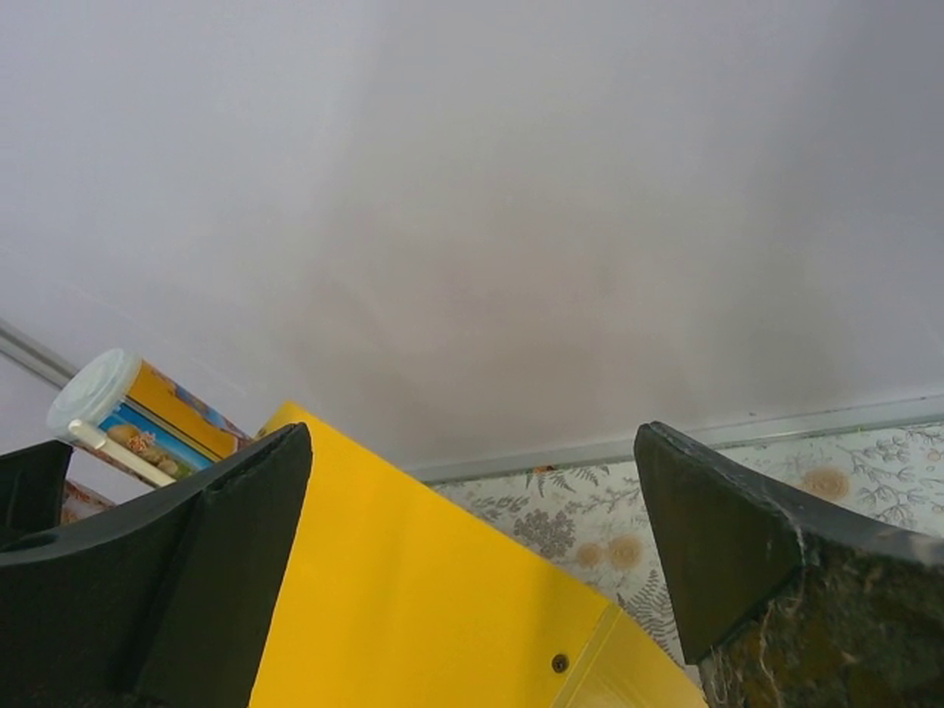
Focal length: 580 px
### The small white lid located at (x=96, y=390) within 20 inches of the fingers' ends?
Yes

